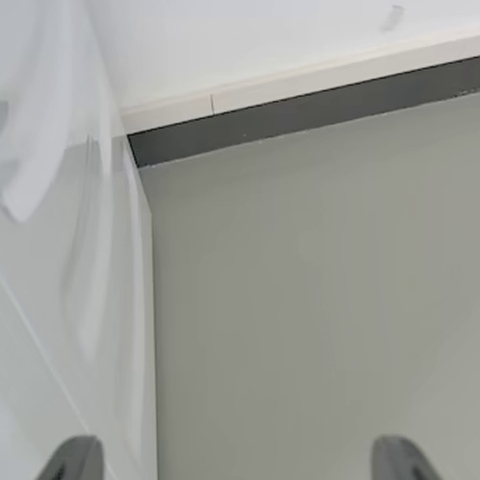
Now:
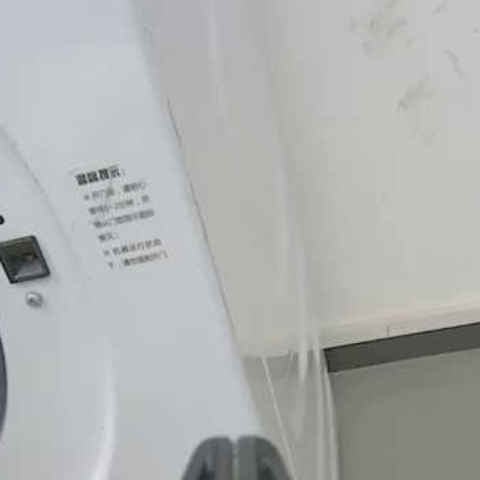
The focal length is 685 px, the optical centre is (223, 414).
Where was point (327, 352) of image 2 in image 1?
[131, 138]
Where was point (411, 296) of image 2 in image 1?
[235, 58]
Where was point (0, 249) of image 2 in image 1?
out of view
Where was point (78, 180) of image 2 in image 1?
out of view
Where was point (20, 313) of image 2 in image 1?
out of view
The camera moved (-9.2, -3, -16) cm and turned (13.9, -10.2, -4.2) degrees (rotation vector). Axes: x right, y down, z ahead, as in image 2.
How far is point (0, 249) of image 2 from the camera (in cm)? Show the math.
Same point in image 1: out of view, so can't triangulate
Depth ≈ 35.4 cm
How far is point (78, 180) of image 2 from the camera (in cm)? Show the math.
Same point in image 1: out of view, so can't triangulate
Depth ≈ 30.9 cm
